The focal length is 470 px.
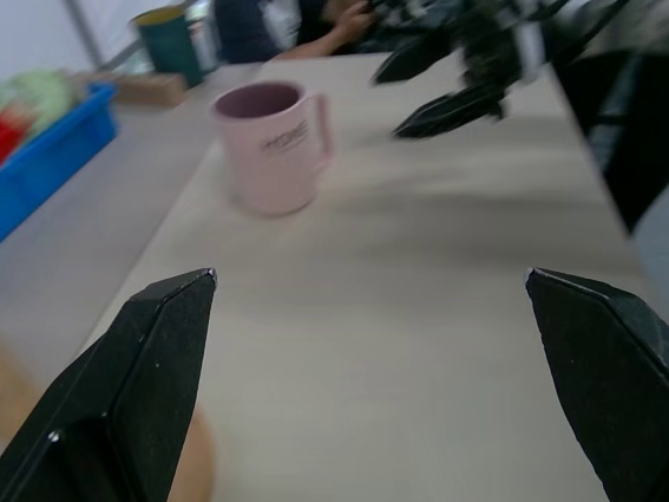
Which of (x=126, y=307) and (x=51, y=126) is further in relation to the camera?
(x=51, y=126)

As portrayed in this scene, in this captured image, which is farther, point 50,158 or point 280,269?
point 50,158

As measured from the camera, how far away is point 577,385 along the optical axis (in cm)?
8.1

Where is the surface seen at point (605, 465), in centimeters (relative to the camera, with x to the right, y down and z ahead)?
(4.3, 3.4, 7.3)

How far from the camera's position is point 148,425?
0.067 metres

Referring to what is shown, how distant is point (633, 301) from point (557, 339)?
1.7cm

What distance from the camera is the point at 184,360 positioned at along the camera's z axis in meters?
0.082

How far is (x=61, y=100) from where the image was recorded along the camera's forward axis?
0.531 m

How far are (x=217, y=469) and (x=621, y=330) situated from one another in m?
0.242

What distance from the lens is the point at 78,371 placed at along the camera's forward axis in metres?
0.063

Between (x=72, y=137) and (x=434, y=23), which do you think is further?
(x=72, y=137)

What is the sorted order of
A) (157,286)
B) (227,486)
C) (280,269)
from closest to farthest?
(157,286), (227,486), (280,269)

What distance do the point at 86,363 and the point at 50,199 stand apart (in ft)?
1.741

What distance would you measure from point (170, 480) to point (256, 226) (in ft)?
1.151

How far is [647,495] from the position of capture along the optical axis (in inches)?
2.53

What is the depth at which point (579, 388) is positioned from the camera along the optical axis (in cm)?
8.0

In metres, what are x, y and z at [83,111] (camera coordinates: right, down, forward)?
(-0.289, -0.161, 0.534)

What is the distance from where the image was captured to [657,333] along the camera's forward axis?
0.224ft

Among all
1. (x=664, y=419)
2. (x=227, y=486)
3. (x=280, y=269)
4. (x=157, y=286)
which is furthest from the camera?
(x=280, y=269)

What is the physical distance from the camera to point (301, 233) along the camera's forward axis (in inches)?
15.81

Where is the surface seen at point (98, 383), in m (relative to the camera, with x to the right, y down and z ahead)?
(-0.031, 0.018, 0.061)

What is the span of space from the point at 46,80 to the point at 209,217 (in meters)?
0.296

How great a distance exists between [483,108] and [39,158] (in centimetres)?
44.2
